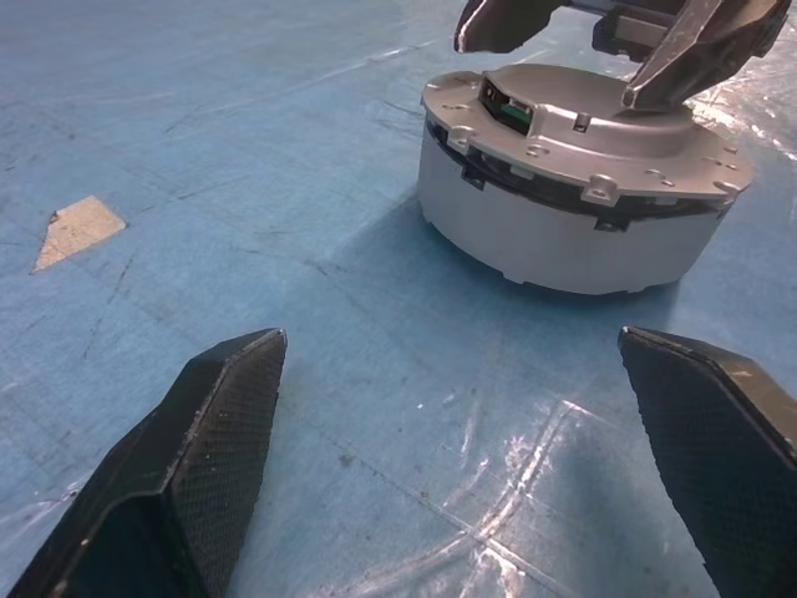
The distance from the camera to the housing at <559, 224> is 12 centimeters.
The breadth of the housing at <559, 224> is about 8 centimeters.
